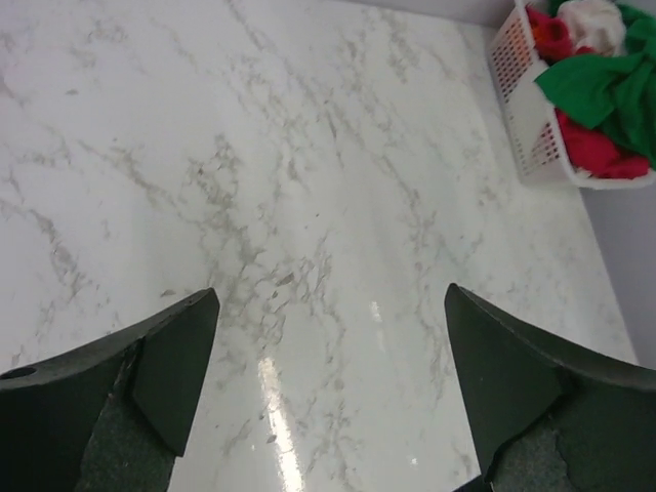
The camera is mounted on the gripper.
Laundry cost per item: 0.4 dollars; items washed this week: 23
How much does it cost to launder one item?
It costs 0.4 dollars per item.
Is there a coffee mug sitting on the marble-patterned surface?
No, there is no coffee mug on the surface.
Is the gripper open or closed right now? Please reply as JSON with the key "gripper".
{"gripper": "open"}
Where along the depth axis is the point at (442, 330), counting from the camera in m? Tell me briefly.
It's 0.545 m away.
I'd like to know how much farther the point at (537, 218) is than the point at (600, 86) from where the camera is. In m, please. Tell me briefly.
I'd say 0.124 m.
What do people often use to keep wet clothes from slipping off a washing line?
Clothes pegs
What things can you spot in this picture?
I can see a white marble-patterned surface, a white basket holding red, green and pale cloth, and two dark gripper fingers.
